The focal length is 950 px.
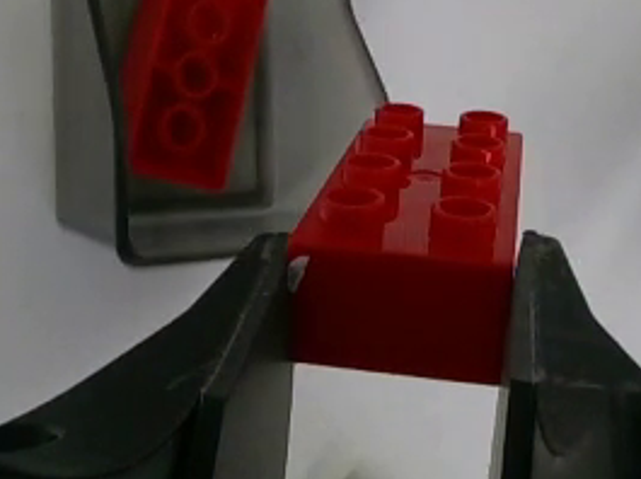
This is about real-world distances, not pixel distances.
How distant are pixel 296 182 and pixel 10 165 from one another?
0.281 feet

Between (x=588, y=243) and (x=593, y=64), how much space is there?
0.252 ft

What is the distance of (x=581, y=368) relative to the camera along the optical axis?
93 millimetres

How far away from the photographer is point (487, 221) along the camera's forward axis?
136 millimetres

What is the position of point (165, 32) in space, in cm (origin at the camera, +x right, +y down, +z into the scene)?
(-4.4, -5.9, 27.2)

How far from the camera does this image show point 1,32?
27.0 cm

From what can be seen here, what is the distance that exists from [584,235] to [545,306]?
0.992ft

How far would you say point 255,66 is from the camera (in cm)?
31.0

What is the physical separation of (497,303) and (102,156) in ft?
0.53

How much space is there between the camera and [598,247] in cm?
40.5

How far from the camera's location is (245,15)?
0.928ft

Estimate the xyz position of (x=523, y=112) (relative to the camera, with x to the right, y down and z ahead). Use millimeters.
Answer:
(82, -51, 376)

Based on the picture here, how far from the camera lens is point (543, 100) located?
0.38m

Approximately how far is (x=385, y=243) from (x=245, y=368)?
0.04 metres

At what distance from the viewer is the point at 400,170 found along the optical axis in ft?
0.50

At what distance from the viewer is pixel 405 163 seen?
0.538ft

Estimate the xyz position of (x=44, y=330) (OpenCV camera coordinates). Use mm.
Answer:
(-79, 26, 285)

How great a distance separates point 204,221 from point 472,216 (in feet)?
0.56
